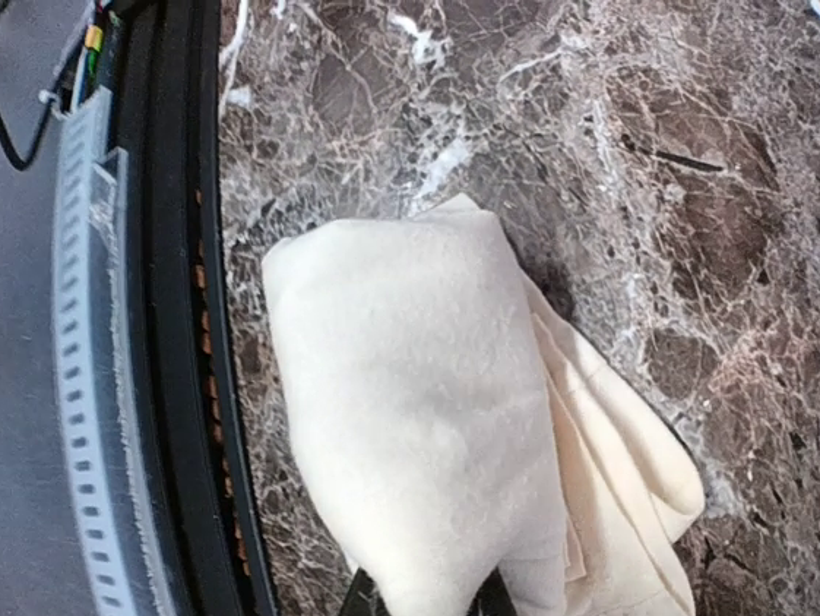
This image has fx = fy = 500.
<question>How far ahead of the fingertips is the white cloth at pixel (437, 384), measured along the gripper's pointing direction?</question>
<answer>That'd be 0.011 meters.</answer>
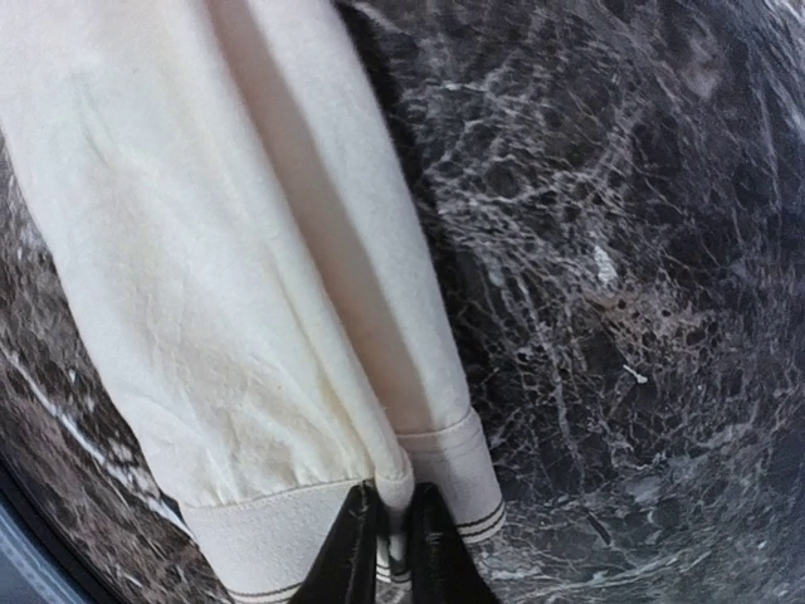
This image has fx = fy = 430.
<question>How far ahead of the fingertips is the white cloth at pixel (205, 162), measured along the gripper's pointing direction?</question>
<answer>That'd be 0.026 meters.</answer>
